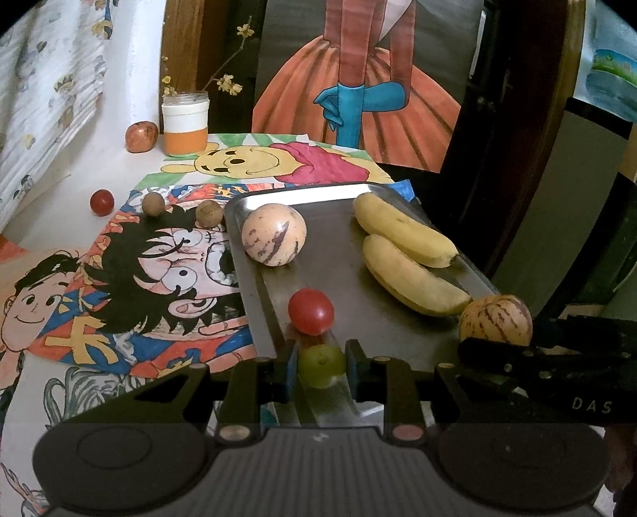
For this image, determine the depth of the cartoon mats at 131,275. (Unit: inches) No need to be exact.
It's 8 inches away.

How far is it from the cartoon mats at 131,275 over to point 270,33 in inches? No need to be exact.
Approximately 27 inches.

depth of point 282,381
(Unit: inches) No need to be exact.
Point 282,381 sits about 4 inches away.

Quick sanity check: point 404,43 more than 40 inches out from the camera?
no

